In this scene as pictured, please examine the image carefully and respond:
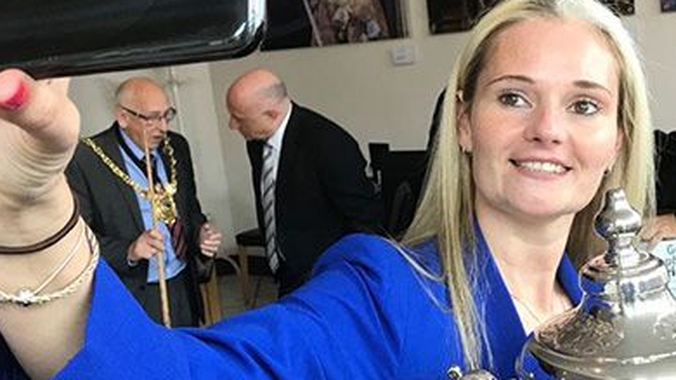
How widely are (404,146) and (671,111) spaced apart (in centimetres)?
158

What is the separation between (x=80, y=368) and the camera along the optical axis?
2.25ft

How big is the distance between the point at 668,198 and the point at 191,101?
3.50 metres

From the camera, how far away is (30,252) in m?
0.66

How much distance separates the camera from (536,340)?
33.9 inches

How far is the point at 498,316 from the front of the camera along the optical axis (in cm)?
101

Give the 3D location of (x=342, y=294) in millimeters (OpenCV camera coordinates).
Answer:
(5, 110, 969)

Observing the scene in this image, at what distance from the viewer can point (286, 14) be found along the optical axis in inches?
219

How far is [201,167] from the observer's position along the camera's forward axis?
618cm

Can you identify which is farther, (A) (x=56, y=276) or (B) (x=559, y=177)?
(B) (x=559, y=177)

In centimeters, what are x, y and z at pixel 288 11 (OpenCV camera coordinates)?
(-30, -108, 557)

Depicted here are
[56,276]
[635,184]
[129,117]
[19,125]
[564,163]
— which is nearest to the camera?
[19,125]

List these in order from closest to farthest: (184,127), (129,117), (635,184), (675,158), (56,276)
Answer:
(56,276) → (635,184) → (129,117) → (675,158) → (184,127)

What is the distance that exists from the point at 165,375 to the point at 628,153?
0.71 meters

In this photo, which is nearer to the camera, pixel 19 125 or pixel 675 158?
pixel 19 125

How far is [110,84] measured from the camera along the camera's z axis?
14.6 feet

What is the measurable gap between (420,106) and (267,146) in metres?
2.09

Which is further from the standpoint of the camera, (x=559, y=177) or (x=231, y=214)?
(x=231, y=214)

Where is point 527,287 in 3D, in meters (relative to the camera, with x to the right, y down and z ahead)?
(0.23, 0.12, 1.11)

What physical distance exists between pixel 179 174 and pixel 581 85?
7.68 feet

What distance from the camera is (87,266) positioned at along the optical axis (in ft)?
2.28

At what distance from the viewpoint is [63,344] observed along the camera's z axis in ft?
2.28

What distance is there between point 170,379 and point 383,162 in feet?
12.0
